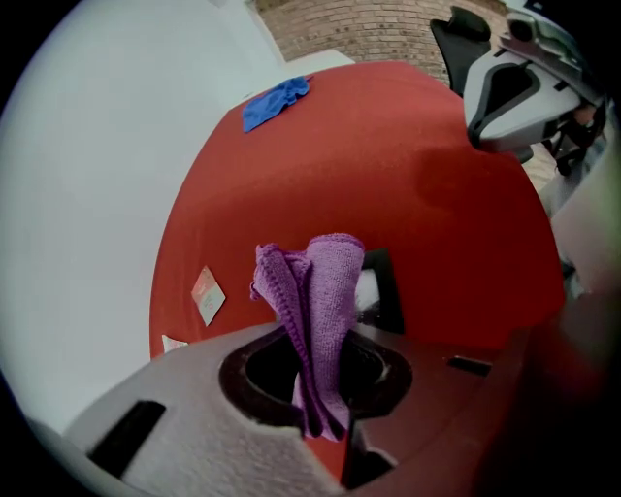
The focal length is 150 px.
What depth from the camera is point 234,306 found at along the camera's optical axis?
168mm

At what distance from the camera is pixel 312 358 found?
0.07m

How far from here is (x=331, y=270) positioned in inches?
3.44

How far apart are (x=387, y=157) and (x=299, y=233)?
0.15 metres

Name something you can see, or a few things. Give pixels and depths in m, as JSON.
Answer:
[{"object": "purple cloth", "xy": [325, 281], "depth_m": 0.086}]

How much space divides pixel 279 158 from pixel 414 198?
21.3 cm

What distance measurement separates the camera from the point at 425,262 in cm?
11.8

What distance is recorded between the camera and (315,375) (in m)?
0.07

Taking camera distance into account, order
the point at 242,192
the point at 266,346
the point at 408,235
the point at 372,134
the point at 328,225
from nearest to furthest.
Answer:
the point at 266,346
the point at 408,235
the point at 328,225
the point at 372,134
the point at 242,192

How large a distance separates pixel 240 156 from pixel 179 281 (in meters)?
0.29

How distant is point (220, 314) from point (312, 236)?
0.16 meters

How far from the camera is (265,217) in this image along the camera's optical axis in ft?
0.63

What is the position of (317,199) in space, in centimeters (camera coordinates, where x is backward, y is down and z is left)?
(-17.6, -5.9, -0.7)

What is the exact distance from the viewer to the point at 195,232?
244mm

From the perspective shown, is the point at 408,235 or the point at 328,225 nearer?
the point at 408,235

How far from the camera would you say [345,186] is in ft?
0.55

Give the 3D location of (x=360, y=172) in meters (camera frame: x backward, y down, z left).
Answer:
(-0.169, -0.095, -0.061)

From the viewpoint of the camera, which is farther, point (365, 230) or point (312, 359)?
point (365, 230)
